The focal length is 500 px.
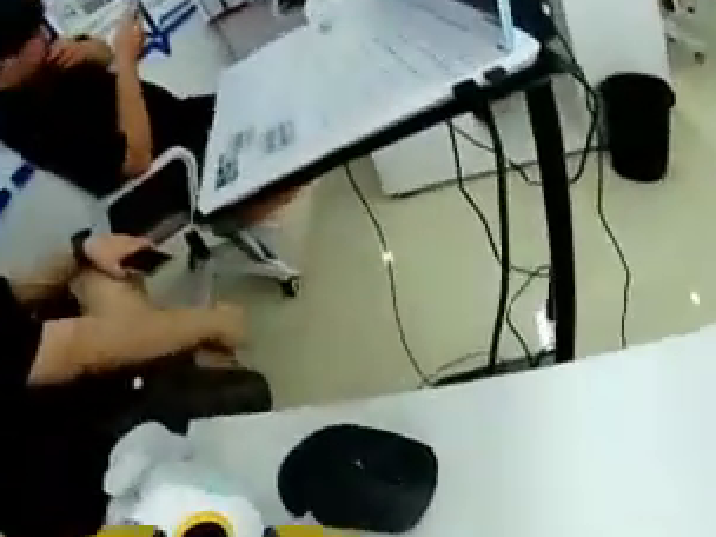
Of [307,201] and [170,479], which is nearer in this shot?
[170,479]

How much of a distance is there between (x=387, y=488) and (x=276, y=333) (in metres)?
1.369

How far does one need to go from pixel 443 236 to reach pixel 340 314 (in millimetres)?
435

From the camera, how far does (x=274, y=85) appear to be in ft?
1.446

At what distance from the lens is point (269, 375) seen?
1.458m

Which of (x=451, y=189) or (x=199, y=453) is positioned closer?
(x=199, y=453)

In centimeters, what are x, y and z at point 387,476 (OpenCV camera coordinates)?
(2.0, 10.9, 25.0)

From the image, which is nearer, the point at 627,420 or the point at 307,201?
the point at 627,420

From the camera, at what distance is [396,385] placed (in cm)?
129.8

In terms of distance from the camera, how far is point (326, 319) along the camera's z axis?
1.560 meters

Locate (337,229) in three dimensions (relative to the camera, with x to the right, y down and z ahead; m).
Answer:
(-0.074, -0.147, 1.883)

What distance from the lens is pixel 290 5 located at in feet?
9.761

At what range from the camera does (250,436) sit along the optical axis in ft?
1.087

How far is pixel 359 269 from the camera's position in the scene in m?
1.674

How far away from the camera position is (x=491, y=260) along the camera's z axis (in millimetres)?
1495

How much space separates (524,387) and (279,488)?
16.4 cm

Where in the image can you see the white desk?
(681, 535)

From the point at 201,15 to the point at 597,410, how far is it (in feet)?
13.230
